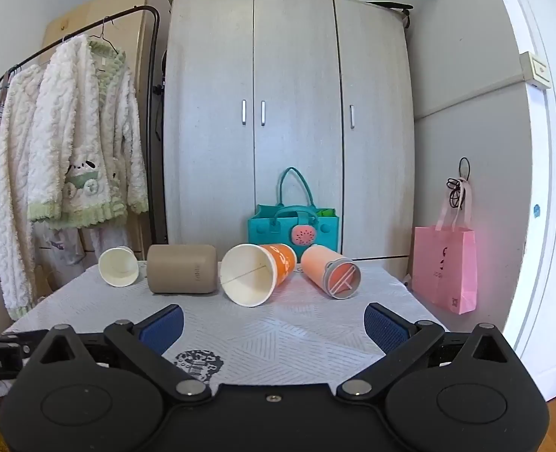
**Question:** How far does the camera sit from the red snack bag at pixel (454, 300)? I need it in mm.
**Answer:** I don't see the red snack bag anywhere in the frame.

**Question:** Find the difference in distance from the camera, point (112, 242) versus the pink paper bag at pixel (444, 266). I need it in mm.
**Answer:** 177 mm

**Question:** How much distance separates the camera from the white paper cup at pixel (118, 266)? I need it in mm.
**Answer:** 430 mm

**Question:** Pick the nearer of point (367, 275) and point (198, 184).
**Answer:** point (367, 275)

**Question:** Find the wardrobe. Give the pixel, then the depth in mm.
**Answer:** (288, 131), 1048 mm

